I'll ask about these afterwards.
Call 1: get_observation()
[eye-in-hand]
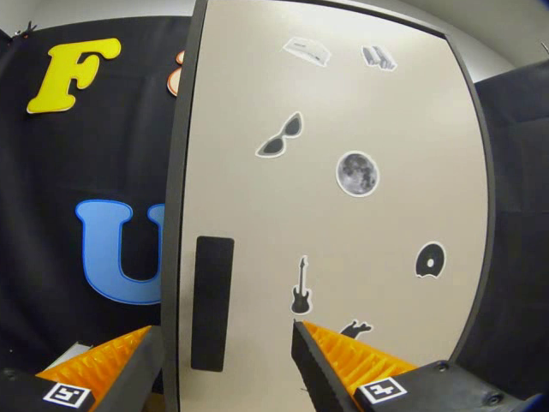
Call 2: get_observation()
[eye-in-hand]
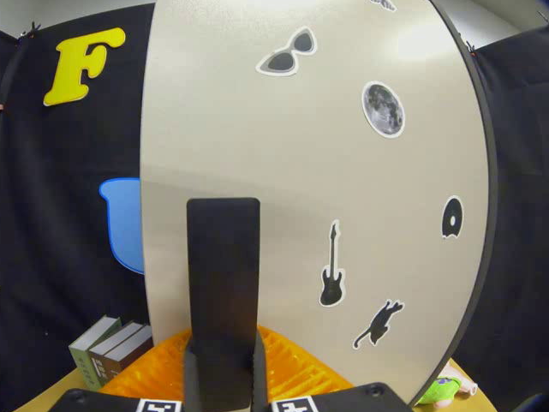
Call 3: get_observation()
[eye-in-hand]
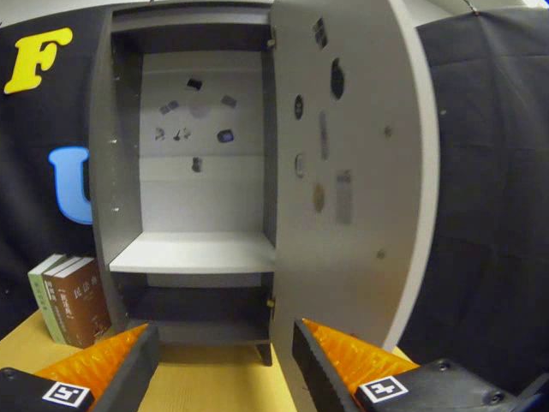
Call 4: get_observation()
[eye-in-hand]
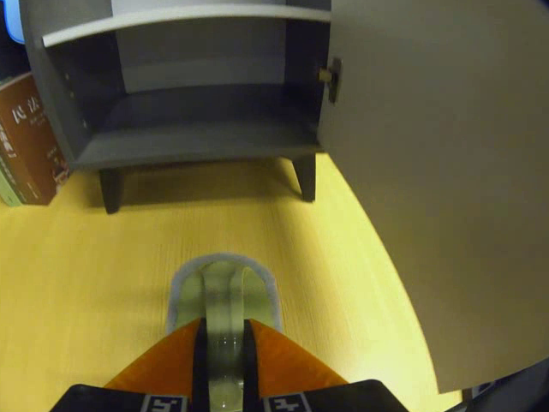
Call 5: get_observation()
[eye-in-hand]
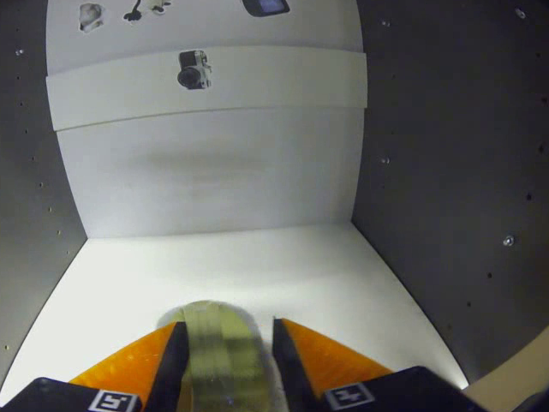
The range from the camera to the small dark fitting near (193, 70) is 23.3 cm.
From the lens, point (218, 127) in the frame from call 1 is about 25.1 cm away.
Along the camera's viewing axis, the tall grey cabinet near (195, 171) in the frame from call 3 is 64.2 cm out.
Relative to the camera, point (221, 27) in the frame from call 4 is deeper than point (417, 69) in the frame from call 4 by 25.4 cm.
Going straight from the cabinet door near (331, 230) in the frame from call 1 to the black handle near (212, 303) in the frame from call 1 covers 13.6 cm.
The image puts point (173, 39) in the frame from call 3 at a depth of 45.3 cm.
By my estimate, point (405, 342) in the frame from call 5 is 17.1 cm from the camera.
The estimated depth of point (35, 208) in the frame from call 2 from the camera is 49.5 cm.
